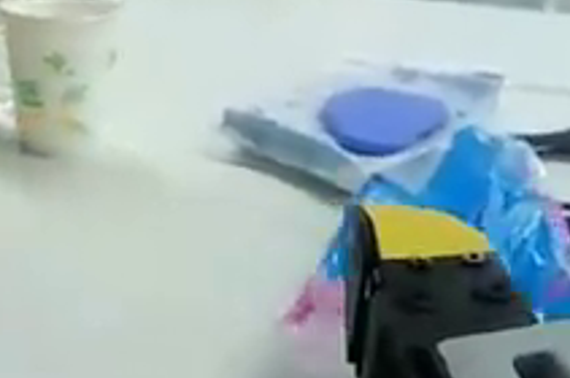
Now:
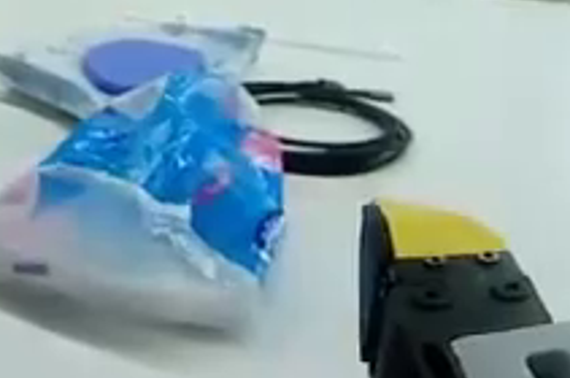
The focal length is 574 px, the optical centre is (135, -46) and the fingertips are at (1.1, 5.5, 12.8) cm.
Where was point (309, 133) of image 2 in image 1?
out of view
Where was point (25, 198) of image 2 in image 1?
[320, 309]
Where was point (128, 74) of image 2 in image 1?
[380, 131]
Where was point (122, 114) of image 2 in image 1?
[396, 184]
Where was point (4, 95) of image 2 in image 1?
[239, 158]
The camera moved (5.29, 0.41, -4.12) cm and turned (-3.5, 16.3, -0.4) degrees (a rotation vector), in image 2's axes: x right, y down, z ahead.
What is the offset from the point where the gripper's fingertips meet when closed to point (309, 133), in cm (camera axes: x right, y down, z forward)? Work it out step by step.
Match in image 1: out of view, so can't triangulate
Depth ≈ 33.5 cm
Right of the camera ≈ 10.9 cm
Down from the camera ≈ 11.2 cm
From the fingertips = (right, down, depth) - fingertips = (10.9, 11.2, 33.5) - (1.1, 5.5, 12.8) = (9.8, 5.7, 20.7) cm
Between the fingers? no
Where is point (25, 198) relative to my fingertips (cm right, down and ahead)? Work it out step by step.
Match in image 1: (320, 309)
Lens distortion: too large to triangulate
Depth ≈ 17.0 cm
Right of the camera ≈ -3.5 cm
Down from the camera ≈ 7.8 cm
From the fingertips = (right, down, depth) - fingertips = (-3.5, 7.8, 17.0) - (1.1, 5.5, 12.8) = (-4.6, 2.3, 4.2) cm
Between the fingers? no
